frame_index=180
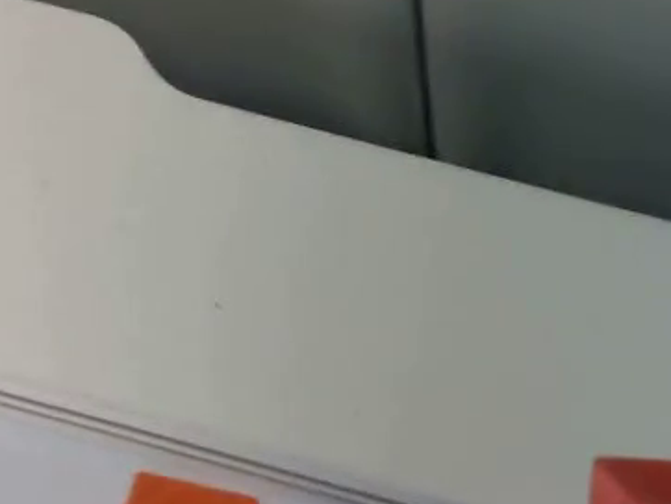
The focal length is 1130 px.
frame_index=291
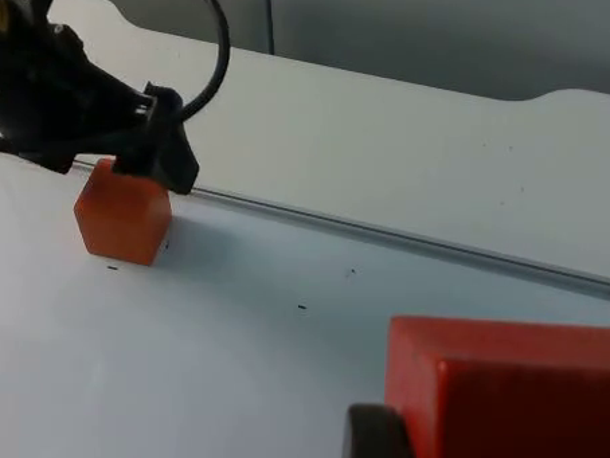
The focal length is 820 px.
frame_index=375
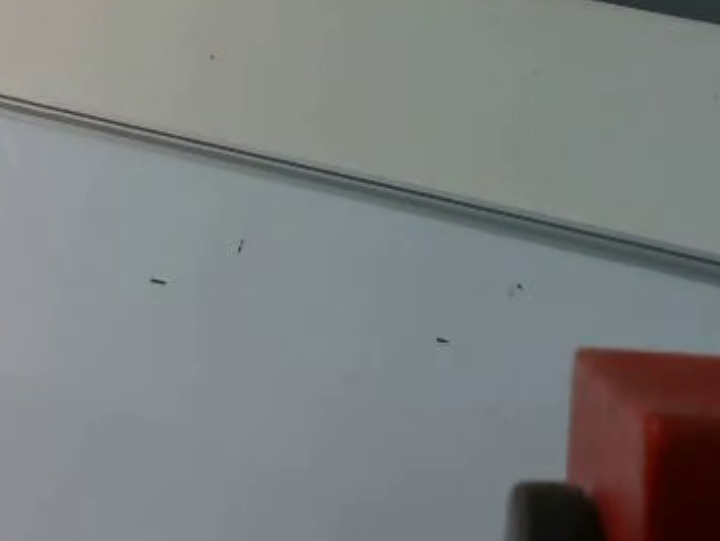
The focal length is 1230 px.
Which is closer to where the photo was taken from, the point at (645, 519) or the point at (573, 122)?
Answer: point at (645, 519)
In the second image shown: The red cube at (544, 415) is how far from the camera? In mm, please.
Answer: 89
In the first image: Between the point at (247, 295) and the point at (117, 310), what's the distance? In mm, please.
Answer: 59
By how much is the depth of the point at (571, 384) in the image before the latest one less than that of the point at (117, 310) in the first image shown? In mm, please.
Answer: 434
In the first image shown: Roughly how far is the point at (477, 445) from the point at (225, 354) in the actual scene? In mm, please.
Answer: 120
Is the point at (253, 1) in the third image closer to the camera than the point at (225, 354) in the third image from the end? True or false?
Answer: False
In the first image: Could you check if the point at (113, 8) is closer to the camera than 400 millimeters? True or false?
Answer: False
